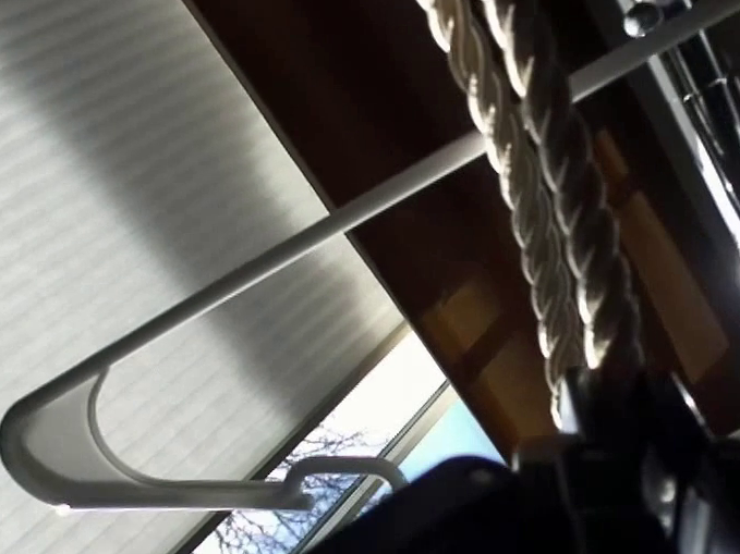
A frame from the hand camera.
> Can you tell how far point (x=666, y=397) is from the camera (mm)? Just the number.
141
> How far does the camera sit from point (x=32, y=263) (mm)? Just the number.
817
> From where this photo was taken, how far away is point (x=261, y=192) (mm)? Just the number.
959
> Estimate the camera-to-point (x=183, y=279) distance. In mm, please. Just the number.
891
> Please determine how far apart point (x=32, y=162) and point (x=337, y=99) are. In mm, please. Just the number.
306
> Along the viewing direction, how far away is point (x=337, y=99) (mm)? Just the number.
882
